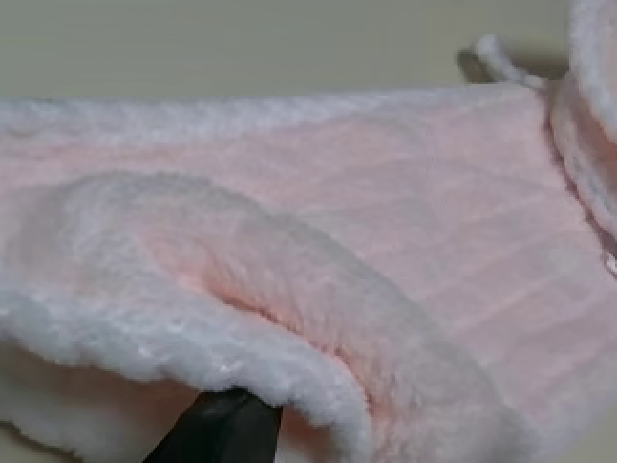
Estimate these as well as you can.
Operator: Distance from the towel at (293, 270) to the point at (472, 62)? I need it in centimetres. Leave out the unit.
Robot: 20.5
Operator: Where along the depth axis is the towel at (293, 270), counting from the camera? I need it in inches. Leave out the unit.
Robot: 5.4
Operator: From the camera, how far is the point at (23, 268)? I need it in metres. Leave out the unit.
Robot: 0.122
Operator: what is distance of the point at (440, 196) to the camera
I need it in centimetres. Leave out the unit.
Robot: 21.7
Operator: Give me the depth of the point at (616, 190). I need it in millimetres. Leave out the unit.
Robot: 245
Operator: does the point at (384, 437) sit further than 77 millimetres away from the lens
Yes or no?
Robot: Yes
